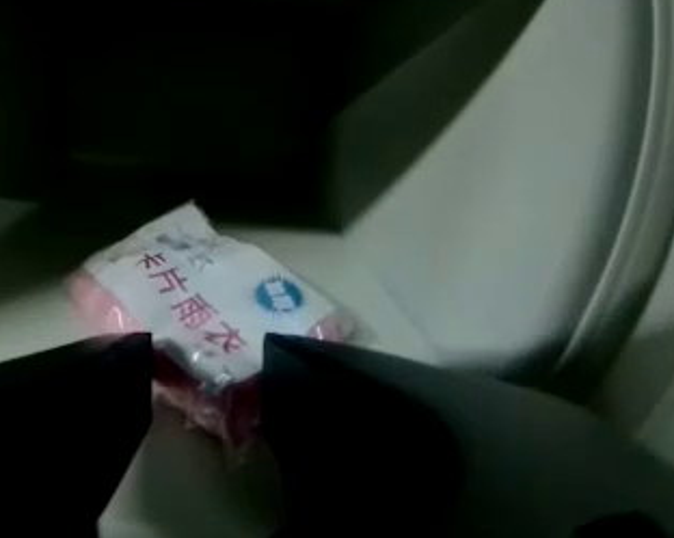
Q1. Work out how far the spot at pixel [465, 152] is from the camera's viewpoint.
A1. The spot at pixel [465, 152] sits about 155 millimetres away.

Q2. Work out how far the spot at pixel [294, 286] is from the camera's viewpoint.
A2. The spot at pixel [294, 286] sits about 138 millimetres away.

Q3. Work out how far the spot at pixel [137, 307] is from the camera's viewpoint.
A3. The spot at pixel [137, 307] sits about 109 millimetres away.

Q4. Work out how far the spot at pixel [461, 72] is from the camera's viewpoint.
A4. The spot at pixel [461, 72] sits about 149 millimetres away.

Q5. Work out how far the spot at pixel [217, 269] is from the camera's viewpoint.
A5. The spot at pixel [217, 269] sits about 126 millimetres away.

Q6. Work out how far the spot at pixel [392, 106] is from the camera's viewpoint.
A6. The spot at pixel [392, 106] sits about 212 millimetres away.

